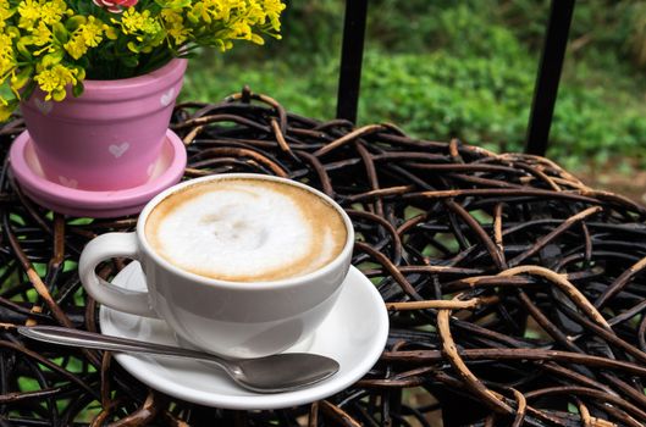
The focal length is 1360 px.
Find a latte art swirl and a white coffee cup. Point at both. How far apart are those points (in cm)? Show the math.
Latte art swirl: pixel (246, 229), depth ≈ 64.0 cm
White coffee cup: pixel (221, 298), depth ≈ 60.3 cm
Gap across the image ≈ 3.1 cm
Depth gap = 64.0 - 60.3 = 3.7 cm
Straight-line distance = sqrt(gap across the image^2 + depth gap^2) = sqrt(3.1^2 + 3.7^2) = 4.8 cm
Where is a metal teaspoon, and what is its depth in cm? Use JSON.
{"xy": [236, 370], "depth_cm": 62.9}
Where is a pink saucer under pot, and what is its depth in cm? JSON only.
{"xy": [95, 199], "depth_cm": 72.6}
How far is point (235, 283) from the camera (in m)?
0.599
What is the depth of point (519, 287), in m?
0.713
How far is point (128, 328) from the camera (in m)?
0.650
